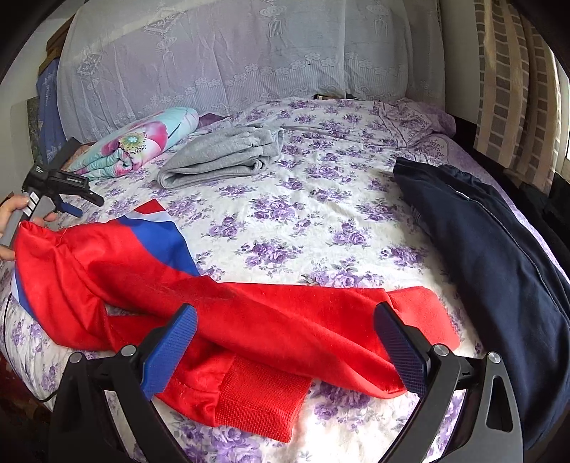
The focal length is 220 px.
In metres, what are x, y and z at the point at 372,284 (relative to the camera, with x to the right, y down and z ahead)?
(0.085, 0.041, 0.204)

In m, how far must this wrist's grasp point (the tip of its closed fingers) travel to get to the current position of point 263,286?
0.068

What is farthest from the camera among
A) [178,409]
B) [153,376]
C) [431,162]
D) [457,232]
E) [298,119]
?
[298,119]

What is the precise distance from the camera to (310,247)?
9.87 inches

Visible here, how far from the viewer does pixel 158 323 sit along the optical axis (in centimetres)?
13.9

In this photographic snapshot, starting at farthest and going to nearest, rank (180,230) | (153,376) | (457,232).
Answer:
(180,230) > (457,232) > (153,376)

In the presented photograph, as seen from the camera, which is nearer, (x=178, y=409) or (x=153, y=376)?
(x=153, y=376)

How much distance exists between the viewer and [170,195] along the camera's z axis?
0.376m

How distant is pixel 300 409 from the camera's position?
0.402 feet

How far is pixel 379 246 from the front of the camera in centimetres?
24.9

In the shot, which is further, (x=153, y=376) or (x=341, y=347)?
(x=341, y=347)

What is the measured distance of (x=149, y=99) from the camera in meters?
0.671

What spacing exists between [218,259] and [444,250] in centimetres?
25.8

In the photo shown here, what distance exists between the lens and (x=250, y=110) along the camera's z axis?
2.260 ft

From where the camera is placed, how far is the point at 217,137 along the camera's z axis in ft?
1.333

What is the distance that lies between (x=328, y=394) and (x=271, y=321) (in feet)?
0.261

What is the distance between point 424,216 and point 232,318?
261 mm

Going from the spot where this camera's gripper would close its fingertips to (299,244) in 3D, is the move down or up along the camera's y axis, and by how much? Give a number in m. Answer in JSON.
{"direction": "up", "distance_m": 0.035}

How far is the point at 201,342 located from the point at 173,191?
13.78 inches

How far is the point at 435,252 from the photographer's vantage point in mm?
233

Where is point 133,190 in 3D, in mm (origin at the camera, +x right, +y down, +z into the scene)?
(-349, -121, 401)

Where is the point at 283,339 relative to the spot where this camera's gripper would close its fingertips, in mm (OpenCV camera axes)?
(-3, 15, -19)

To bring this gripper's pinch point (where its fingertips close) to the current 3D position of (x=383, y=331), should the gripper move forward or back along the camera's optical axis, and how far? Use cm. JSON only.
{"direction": "back", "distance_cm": 3.4}

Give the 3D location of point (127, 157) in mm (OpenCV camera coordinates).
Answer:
(-443, -239, 461)

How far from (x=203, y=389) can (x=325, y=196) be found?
0.989ft

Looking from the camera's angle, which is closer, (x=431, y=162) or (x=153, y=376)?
(x=153, y=376)

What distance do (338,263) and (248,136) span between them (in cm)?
30.7
